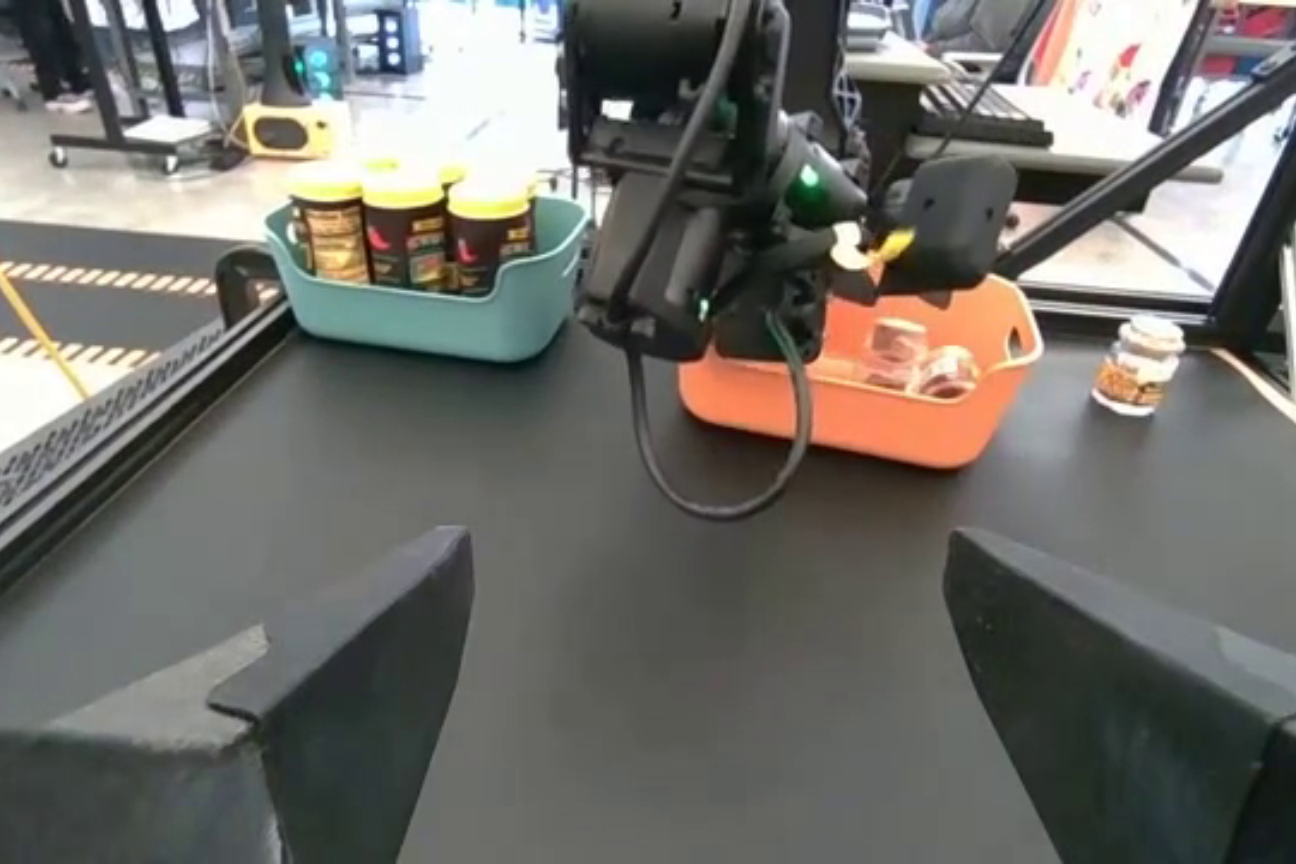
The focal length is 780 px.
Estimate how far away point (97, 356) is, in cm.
217.0
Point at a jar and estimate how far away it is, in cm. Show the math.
Position in the image: (1141, 363)
Edges: (1117, 411), (1163, 319)
Span in pixels = √((1163 - 1117)² + (411 - 319)²) = 103 px
Physical span ≈ 6.6 cm
Distance = focal length × physical span / span in pixels = 780 × 6.6 / 103 = 50.0 cm
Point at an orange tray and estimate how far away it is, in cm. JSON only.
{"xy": [874, 421], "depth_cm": 43.9}
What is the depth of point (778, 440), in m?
0.474
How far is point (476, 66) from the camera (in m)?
5.134
